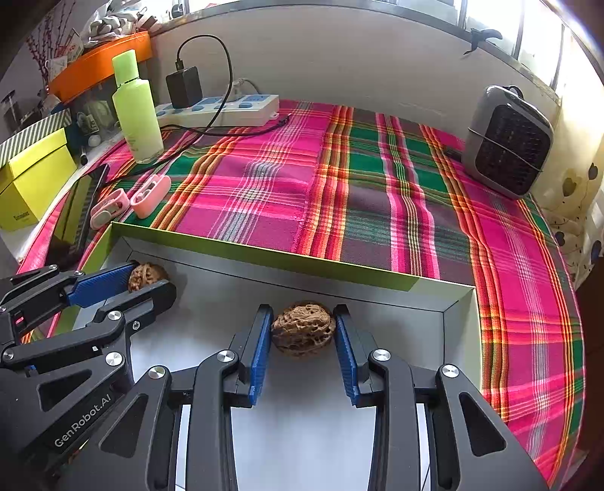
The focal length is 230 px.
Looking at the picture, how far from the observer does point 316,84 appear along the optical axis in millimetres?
366

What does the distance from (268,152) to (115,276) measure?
7.45 inches

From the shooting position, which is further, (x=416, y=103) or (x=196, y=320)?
(x=416, y=103)

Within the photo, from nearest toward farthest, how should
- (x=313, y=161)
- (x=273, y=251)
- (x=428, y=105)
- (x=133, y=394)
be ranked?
(x=133, y=394), (x=273, y=251), (x=313, y=161), (x=428, y=105)

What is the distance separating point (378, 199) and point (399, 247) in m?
0.05

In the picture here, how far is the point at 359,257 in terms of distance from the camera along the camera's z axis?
0.511 ft

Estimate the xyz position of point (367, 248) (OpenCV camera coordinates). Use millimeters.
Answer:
(48, -4, 160)

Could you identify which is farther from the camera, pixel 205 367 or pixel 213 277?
pixel 213 277

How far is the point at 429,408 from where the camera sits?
60 millimetres

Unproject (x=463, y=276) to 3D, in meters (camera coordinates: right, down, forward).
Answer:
(0.125, 0.017, 0.146)

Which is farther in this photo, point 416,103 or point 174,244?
point 416,103

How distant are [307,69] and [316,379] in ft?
1.58

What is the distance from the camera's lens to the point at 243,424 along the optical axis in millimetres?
94

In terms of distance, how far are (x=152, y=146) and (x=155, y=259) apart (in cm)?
17.6

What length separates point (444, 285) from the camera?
10.5 cm

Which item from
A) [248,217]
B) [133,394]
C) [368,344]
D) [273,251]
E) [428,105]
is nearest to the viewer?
[133,394]

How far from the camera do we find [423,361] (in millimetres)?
111

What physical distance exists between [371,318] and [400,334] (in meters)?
0.02

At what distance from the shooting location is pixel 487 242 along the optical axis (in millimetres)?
166

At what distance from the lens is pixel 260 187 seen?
19.6 centimetres

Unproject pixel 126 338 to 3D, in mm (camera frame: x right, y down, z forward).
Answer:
(-74, 36, 74)

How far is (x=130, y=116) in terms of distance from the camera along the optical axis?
0.18 meters

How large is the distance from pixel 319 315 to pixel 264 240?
78 millimetres
